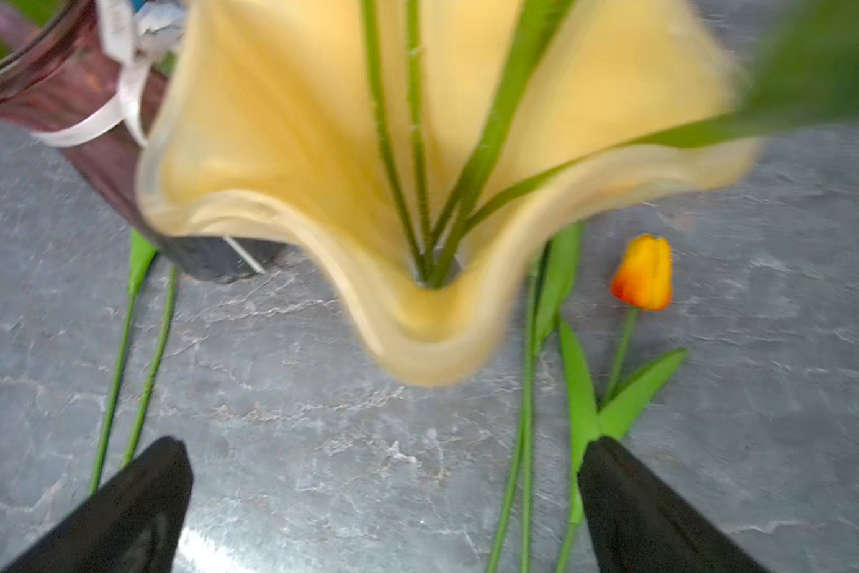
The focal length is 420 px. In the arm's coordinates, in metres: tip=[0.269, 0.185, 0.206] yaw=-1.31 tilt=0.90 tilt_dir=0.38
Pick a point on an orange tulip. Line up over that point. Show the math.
Orange tulip: pixel (643, 272)
Spot straight below the gripper: (427, 442)
Error right in the image ≈ 0.140 m
Error up in the image ≈ 0.091 m
Image right, in the arm's axes = (cos(yaw), sin(yaw)) = (cos(-1.31), sin(-1.31)) = (0.258, -0.966)
Image up, in the arm's axes = (-sin(yaw), cos(yaw)) = (0.966, 0.258)
Move = error right × image right + error up × image up = 0.140 × (0.258, -0.966) + 0.091 × (0.966, 0.258) = (0.124, -0.112) m
Goal = tip + move = (0.269, 0.185) + (0.124, -0.112) = (0.393, 0.073) m
Distance to move = √(0.124² + (-0.112)²) = 0.167 m
Lined up before the move (within 0.02 m)? 0.167 ≥ 0.02, so no
